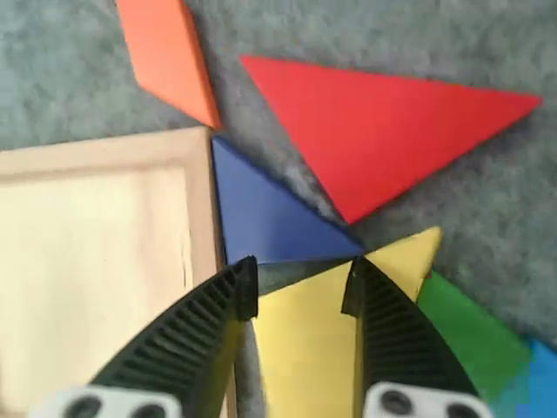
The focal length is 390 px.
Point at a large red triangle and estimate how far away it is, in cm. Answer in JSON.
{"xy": [374, 122], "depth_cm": 12.2}
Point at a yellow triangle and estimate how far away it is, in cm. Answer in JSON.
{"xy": [305, 357], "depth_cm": 13.0}
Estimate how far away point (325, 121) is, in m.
0.125
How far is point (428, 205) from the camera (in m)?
0.127
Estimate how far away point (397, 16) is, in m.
0.128
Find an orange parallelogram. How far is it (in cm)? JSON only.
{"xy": [170, 57], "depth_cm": 14.0}
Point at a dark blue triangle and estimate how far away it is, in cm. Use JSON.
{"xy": [262, 219], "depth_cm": 13.4}
